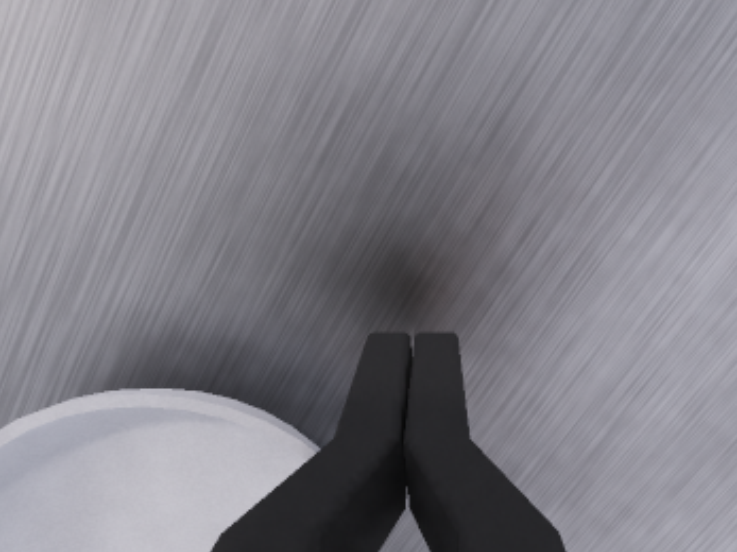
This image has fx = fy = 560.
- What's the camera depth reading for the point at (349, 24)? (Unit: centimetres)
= 11.5
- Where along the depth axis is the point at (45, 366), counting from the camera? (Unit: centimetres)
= 14.8
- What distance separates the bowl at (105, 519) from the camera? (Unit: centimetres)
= 16.0
